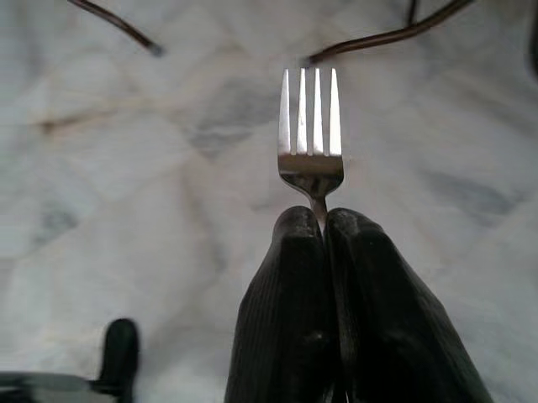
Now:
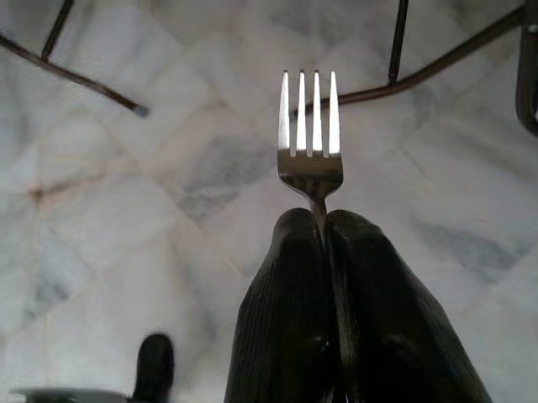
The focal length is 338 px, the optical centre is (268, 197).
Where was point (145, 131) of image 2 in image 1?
[158, 70]
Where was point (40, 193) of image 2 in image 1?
[51, 125]
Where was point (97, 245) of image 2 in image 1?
[108, 177]
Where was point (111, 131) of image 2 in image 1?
[124, 68]
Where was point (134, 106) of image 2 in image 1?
[150, 44]
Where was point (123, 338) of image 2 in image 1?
[133, 265]
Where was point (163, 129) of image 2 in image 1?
[177, 69]
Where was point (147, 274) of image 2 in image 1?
[158, 206]
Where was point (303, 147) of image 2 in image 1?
moved
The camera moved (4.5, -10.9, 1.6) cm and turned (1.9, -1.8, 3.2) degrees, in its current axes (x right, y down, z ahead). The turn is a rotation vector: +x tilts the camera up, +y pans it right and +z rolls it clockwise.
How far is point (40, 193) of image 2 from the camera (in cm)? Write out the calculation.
Match in image 1: (51, 125)
Lens distortion: small
Without the rotation = (51, 125) rotated by (-1.9, 1.8, -3.2) degrees = (64, 149)
Shift in y = 149 - 193 = -44 px
Pixels from centre = 149 - 197 = -48 px
Depth = (focal length × move down - pixels from centre × move ahead) / shift = (338 × (-10.9) - (-48) × 1.6) / (-44) = (-3684.2 - (-76.8)) / (-44) = -3607.4 / (-44) = 82.0 cm
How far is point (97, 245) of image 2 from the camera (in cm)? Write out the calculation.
Match in image 1: (108, 177)
Lens distortion: small
Without the rotation = (108, 177) rotated by (-1.9, 1.8, -3.2) degrees = (120, 197)
Shift in y = 197 - 245 = -48 px
Pixels from centre = 197 - 197 = 0 px
Depth = (focal length × move down - pixels from centre × move ahead) / shift = (338 × (-10.9) - 0 × 1.6) / (-48) = (-3684.2 - 0) / (-48) = -3684.2 / (-48) = 76.8 cm
